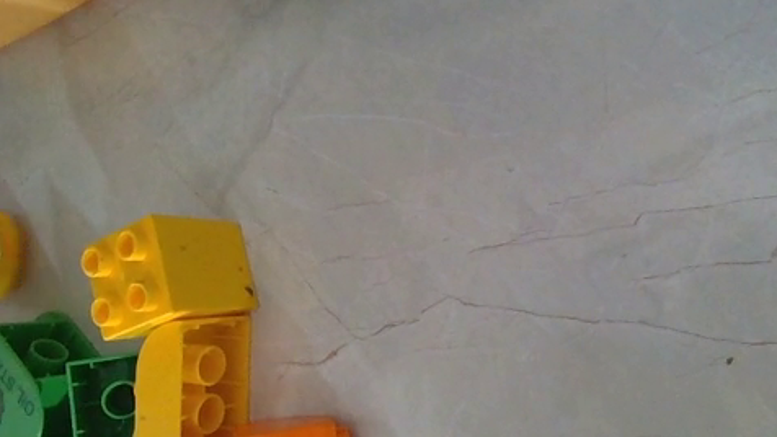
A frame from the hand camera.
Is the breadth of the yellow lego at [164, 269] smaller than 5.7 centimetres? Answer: Yes.
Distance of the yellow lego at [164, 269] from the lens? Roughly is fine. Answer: ~19 centimetres.
